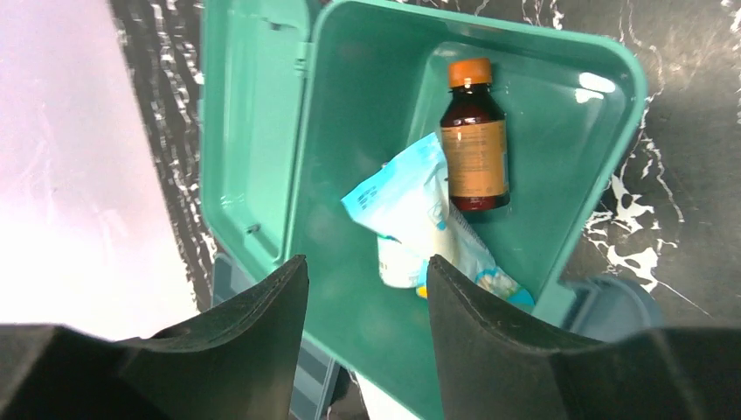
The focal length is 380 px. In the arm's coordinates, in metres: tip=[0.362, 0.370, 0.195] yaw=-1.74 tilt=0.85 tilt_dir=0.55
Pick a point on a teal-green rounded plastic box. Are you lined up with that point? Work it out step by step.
Teal-green rounded plastic box: at (325, 91)
Going straight down, the gripper lands at: (485, 199)
Gap right in the picture ≈ -0.077 m
Gap up in the picture ≈ 0.069 m
Picture right, in the arm's axes = (cos(yaw), sin(yaw)) = (cos(-1.74), sin(-1.74)) = (-0.168, -0.986)
Picture up, in the arm's axes = (-sin(yaw), cos(yaw)) = (0.986, -0.168)
Move = gap right × picture right + gap up × picture up = -0.077 × (-0.168, -0.986) + 0.069 × (0.986, -0.168) = (0.081, 0.064) m
Goal = tip + move = (0.362, 0.370) + (0.081, 0.064) = (0.443, 0.434) m
Distance to move = √(0.081² + 0.064²) = 0.103 m
Lined up (within 0.02 m)? 0.103 ≥ 0.02, so no
